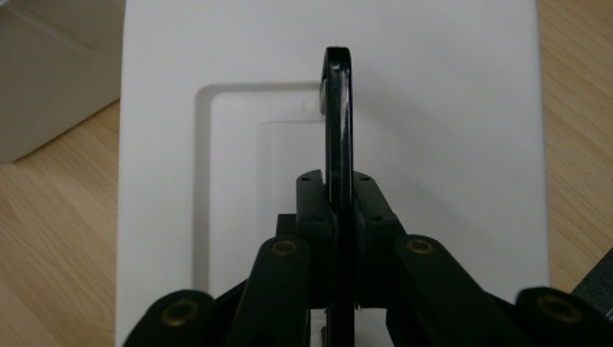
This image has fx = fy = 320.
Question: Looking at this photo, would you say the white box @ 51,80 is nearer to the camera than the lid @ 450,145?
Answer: no

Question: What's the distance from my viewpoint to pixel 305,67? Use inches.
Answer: about 5.4 inches

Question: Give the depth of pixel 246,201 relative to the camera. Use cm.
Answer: about 13.7 centimeters

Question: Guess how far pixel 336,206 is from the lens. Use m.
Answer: about 0.084 meters

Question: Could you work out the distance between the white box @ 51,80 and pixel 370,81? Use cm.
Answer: about 18.8 centimeters

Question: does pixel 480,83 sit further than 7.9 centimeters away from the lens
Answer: yes

